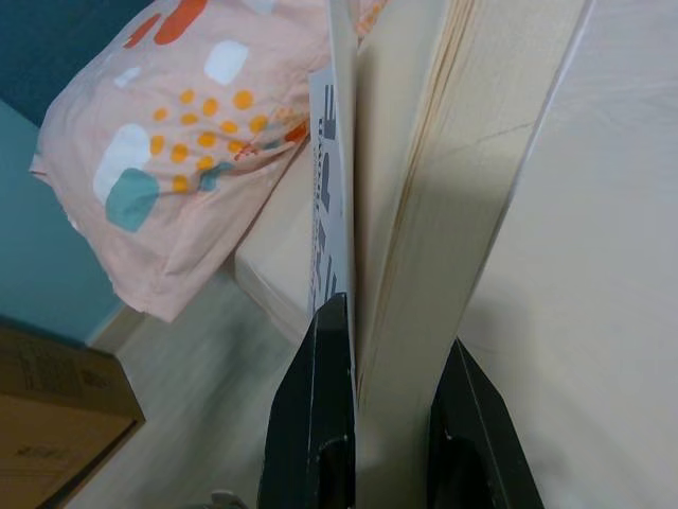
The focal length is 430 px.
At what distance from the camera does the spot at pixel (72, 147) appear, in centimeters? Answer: 39.8 cm.
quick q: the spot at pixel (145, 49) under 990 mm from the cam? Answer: Yes.
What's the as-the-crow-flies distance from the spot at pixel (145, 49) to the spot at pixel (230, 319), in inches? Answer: 23.4 in.
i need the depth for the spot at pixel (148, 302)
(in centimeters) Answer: 35.9 cm.
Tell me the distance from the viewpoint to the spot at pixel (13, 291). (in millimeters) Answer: 786 mm.
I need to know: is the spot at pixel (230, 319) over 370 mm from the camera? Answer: Yes.
